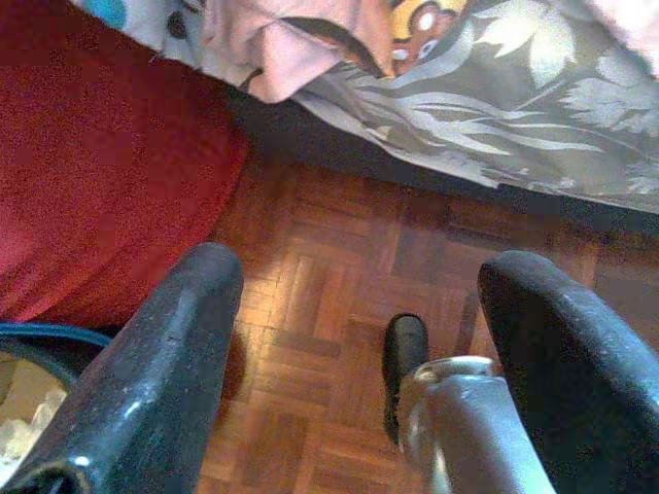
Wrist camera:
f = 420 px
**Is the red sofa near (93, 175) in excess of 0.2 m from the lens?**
Yep.

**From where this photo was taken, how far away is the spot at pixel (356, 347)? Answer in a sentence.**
I'd estimate 0.667 m.

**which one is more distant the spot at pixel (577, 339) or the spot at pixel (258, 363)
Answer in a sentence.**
The spot at pixel (258, 363) is the farther one.

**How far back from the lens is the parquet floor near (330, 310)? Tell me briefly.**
Estimated at 0.674 m.

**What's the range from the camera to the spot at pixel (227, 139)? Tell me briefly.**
Roughly 0.554 m from the viewpoint.

